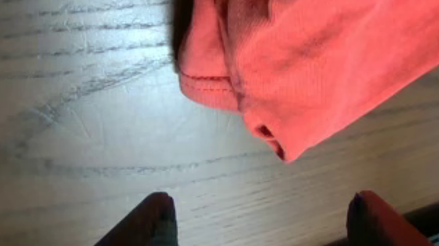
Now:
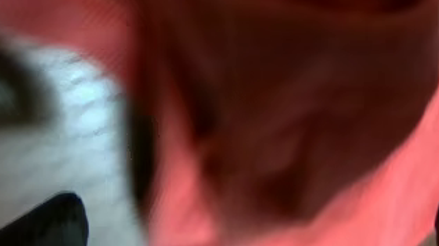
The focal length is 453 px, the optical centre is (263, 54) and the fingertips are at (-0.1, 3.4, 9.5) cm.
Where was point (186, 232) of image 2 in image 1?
[207, 62]
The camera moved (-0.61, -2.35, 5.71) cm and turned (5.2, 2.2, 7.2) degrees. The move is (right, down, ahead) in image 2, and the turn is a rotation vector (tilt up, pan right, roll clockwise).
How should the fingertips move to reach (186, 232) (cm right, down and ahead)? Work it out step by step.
In image 1: (207, 62)
Lens distortion: small
With the camera's turn undone = (207, 62) rotated by (-5.2, -2.2, -7.2) degrees = (193, 112)
Disparity in y = 112 - 232 = -120 px
Pixels from centre = 112 - 54 = 58 px
Depth = (focal length * move down - pixels from centre * move ahead) / disparity = (453 * (-2.35) - 58 * 5.71) / (-120) = (-1064.55 - 331.18) / (-120) = -1395.73 / (-120) = 11.6 cm
Right of the camera = (x - centre x) * depth / focal length = (186 - 263) * 11.6 / 453 = -2.0 cm
Down from the camera = (y - centre y) * depth / focal length = (232 - 54) * 11.6 / 453 = 4.6 cm
From the fingertips = (right, down, depth) - fingertips = (-2.0, 4.6, 11.6) - (-0.1, 3.4, 9.5) = (-1.9, 1.2, 2.1) cm
Between the fingers? no
